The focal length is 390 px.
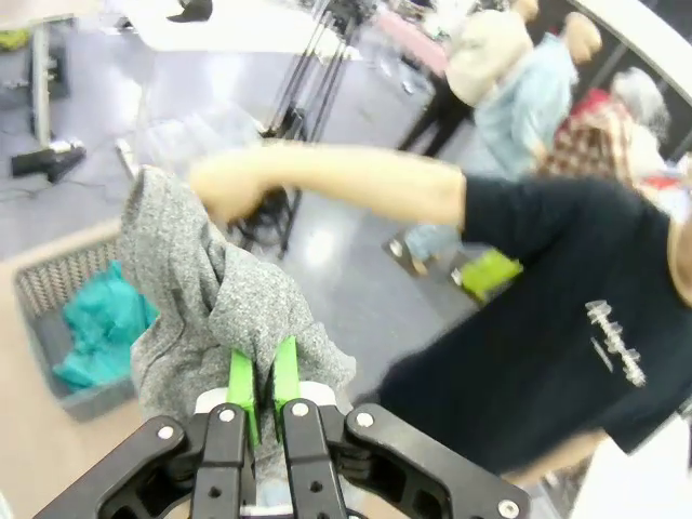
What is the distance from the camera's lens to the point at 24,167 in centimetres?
134.8

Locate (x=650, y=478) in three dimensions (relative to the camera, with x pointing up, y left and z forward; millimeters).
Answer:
(-675, -981, 841)

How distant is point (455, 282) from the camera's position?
2362 millimetres

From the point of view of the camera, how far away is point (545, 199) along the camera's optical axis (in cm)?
45.8

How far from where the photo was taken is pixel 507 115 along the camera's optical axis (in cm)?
131.7

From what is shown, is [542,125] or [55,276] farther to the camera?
[542,125]

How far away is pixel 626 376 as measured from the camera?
406mm

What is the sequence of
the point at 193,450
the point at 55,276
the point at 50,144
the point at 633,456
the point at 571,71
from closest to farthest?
the point at 193,450
the point at 55,276
the point at 633,456
the point at 571,71
the point at 50,144

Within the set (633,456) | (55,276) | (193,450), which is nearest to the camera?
(193,450)

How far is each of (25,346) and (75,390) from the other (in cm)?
14.5

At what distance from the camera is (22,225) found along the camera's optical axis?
4.137 feet

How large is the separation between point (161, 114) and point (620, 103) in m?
2.610

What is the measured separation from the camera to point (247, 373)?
11.9 centimetres

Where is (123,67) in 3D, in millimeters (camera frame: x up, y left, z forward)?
(1407, 1552, 2157)

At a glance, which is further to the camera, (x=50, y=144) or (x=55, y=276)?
(x=50, y=144)

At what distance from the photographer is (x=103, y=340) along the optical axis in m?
0.491

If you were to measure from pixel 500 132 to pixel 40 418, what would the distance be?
1.591 meters

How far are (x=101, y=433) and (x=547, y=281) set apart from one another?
67.9 centimetres

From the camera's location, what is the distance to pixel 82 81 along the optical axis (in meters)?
1.912

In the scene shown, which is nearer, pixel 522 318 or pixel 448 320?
pixel 522 318

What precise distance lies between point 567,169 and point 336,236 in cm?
128.0

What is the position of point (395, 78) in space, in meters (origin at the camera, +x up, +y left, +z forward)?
(2.134, -0.549, 3.996)

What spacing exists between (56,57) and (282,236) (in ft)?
5.461
